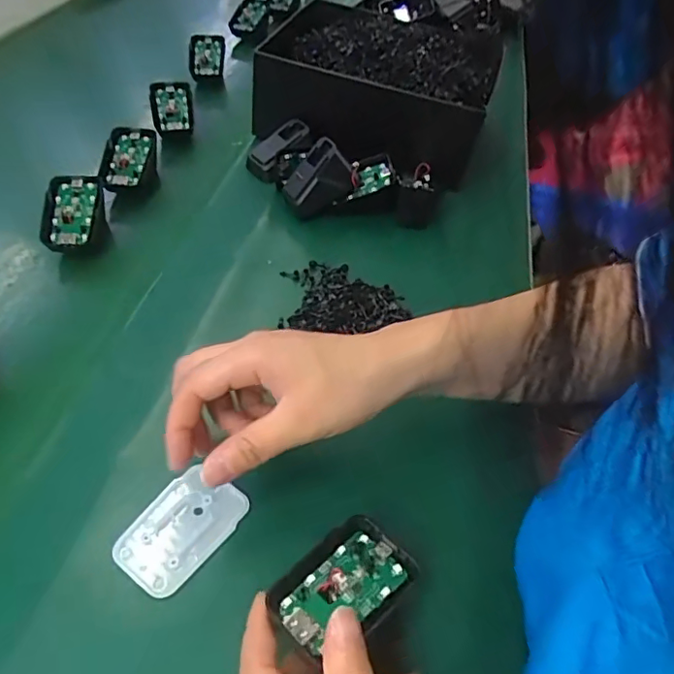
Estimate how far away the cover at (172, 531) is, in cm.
29.6
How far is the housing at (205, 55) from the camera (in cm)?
68.7
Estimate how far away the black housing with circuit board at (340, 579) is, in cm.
25.1
